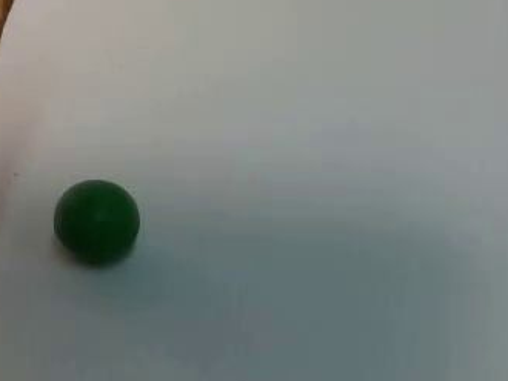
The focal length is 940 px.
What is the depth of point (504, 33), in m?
0.67
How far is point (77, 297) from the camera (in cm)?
48.9
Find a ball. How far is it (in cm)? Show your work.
Position in the image: (97, 220)
Endpoints: (97, 180), (97, 266)
Apparent size = 266 - 180 = 86 px
True size ≈ 4.5 cm
Distance = focal length × true size / apparent size = 940 × 4.5 / 86 = 49.2 cm
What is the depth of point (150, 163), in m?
0.56
